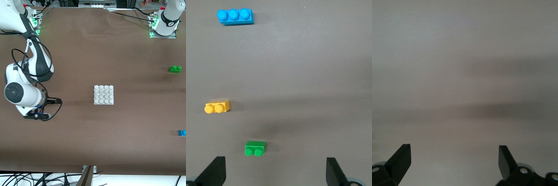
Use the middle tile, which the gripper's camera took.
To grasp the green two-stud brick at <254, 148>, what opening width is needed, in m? 0.067 m
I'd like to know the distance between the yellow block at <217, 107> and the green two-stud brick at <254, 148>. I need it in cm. 18.2 cm
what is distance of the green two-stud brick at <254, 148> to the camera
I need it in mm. 562 mm
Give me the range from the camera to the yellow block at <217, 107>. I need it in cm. 52.6 cm
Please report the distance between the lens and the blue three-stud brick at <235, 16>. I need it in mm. 478 mm
